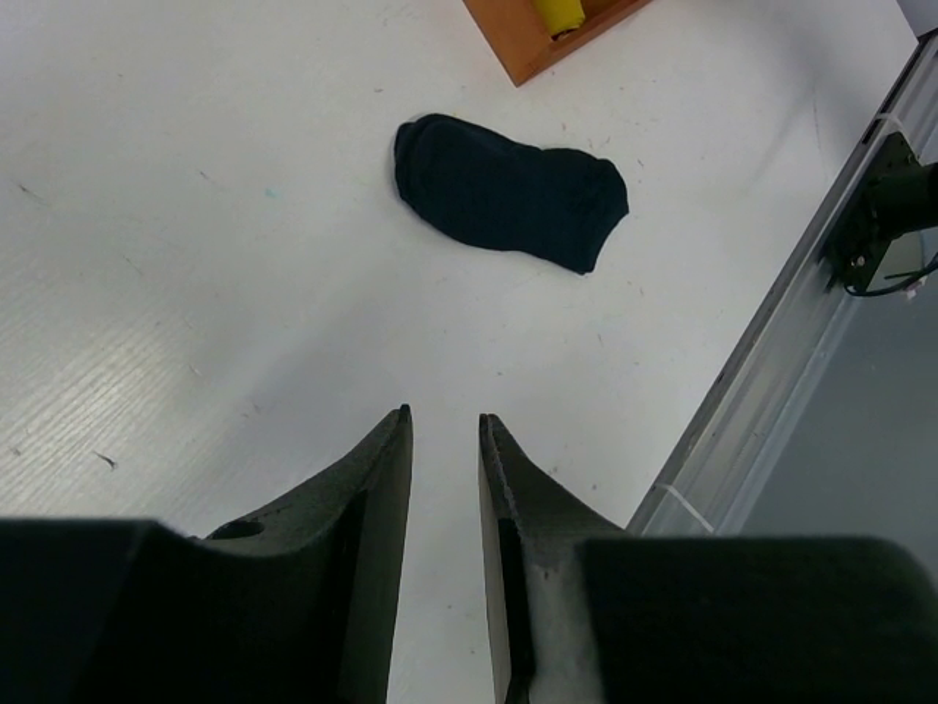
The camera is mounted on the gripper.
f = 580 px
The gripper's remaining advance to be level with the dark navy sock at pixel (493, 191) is 26.3 cm.
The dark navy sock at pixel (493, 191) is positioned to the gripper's right.
